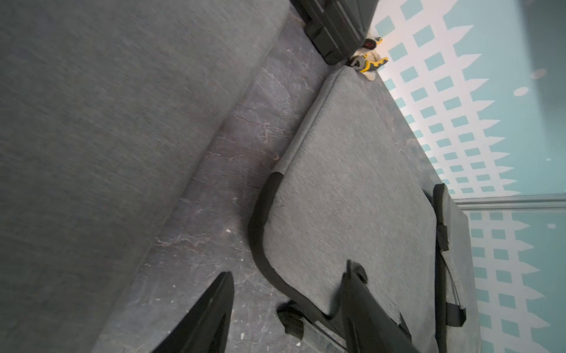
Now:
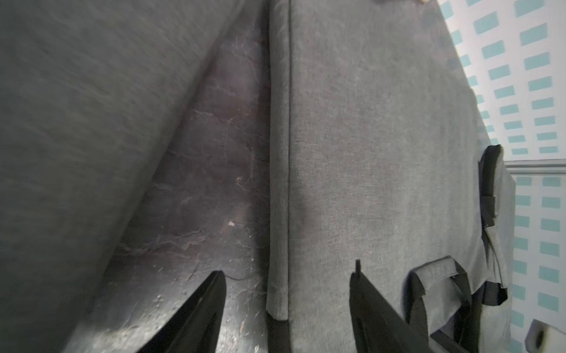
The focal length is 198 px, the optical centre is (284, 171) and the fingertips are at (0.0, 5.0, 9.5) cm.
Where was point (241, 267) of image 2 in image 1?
[233, 265]
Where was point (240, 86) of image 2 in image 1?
[238, 137]
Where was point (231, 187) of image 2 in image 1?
[229, 204]
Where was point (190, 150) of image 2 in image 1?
[204, 177]
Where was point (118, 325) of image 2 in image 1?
[148, 297]
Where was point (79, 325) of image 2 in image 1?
[123, 293]
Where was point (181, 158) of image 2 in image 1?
[198, 182]
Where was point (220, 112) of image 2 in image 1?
[225, 153]
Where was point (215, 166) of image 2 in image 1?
[219, 189]
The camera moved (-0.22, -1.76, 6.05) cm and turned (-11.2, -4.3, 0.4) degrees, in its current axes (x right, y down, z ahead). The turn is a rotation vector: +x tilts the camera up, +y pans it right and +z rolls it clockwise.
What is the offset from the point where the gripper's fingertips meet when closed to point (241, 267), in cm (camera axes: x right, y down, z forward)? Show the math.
Match in image 1: (233, 265)
Lens distortion: small
With the camera's turn undone = (233, 265) rotated by (11.2, 4.3, -0.4) degrees = (252, 220)
Parallax in y = 220 − 267 = -47 px
Pixels from centre = 220 − 171 = 49 px
Depth = (focal length × move down − pixels from centre × move ahead) ÷ parallax = (198 × (-1.76) − 49 × 6.05) ÷ (-47) = (-348.48 − 296.45) ÷ (-47) = -644.93 ÷ (-47) = 13.7 cm
Right of the camera ≈ -3.0 cm
Down from the camera ≈ 6.2 cm
Offset = (right, down, depth) − fingertips = (-3.0, 6.2, 13.7) − (0.0, 5.0, 9.5) = (-3.0, 1.2, 4.2) cm
Between the fingers? no
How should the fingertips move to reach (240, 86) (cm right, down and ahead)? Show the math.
Match in image 1: (238, 137)
Lens distortion: small
With the camera's turn undone = (238, 137) rotated by (11.2, 4.3, -0.4) degrees = (251, 96)
Parallax in x = 251 − 240 = 11 px
Pixels from centre = 251 − 284 = -33 px
Depth = (focal length × move right − pixels from centre × move ahead) ÷ parallax = (198 × (-0.22) − (-33) × 6.05) ÷ 11 = (-43.56 − (-199.65)) ÷ 11 = 156.09 ÷ 11 = 14.2 cm
Right of the camera ≈ -3.2 cm
Down from the camera ≈ -5.7 cm
Offset = (right, down, depth) − fingertips = (-3.2, -5.7, 14.2) − (0.0, 5.0, 9.5) = (-3.2, -10.7, 4.7) cm
Between the fingers? no
